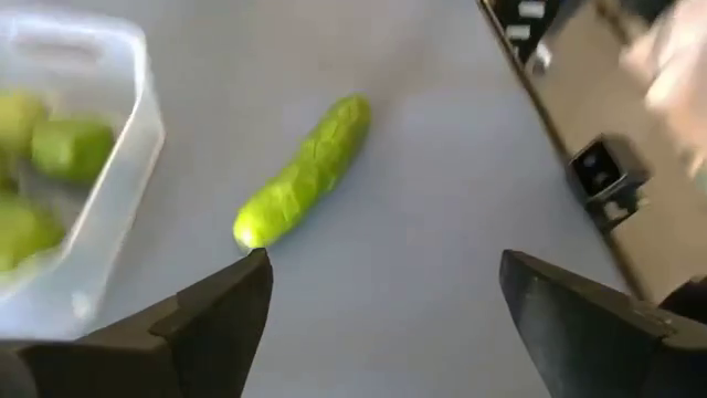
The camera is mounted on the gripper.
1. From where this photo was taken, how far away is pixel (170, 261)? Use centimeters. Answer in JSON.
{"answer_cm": 24.7}
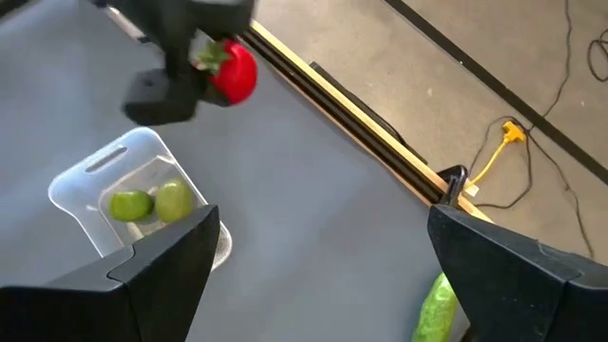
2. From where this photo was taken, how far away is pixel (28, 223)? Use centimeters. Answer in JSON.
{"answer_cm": 41.7}
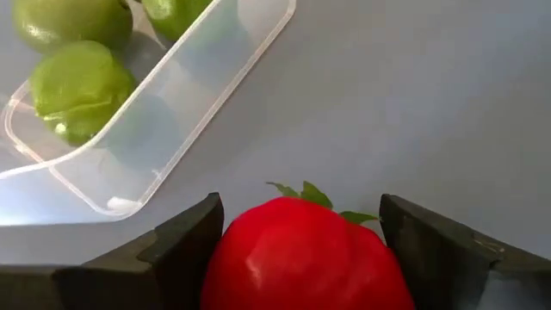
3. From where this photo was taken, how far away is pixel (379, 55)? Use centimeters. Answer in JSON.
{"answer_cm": 14.8}
